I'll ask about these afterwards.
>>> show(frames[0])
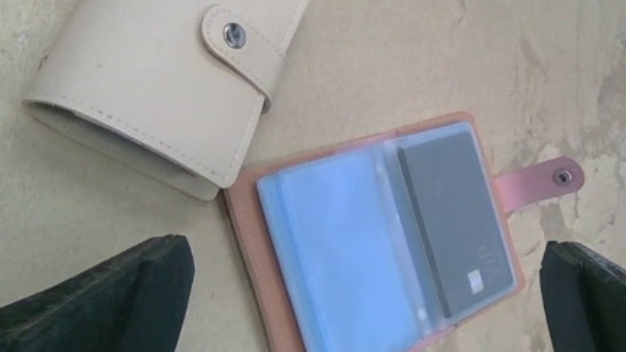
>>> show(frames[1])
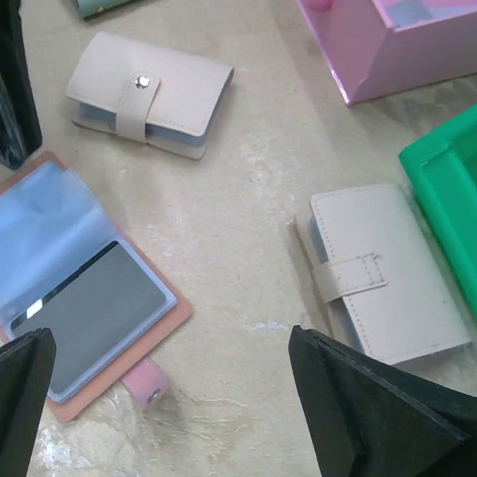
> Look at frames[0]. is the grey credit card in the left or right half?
right
